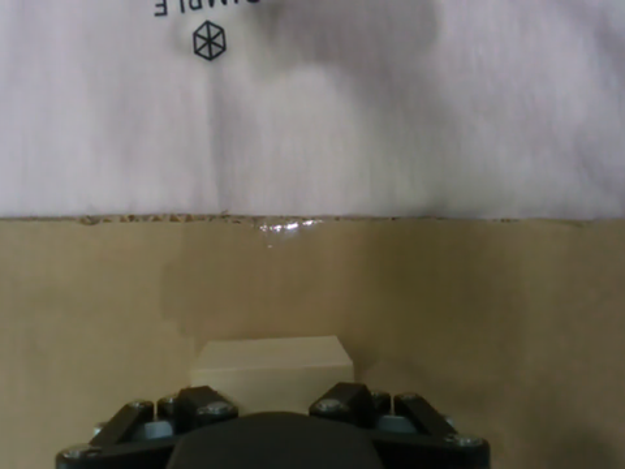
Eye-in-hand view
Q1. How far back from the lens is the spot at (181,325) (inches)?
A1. roughly 11.0 in

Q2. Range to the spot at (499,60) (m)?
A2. roughly 0.285 m

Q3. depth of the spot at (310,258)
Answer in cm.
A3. roughly 28.1 cm

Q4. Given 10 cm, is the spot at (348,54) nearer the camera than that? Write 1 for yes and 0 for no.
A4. 0

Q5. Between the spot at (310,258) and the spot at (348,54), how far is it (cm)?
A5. roughly 9.9 cm

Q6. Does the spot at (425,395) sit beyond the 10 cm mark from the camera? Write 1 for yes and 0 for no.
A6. 1

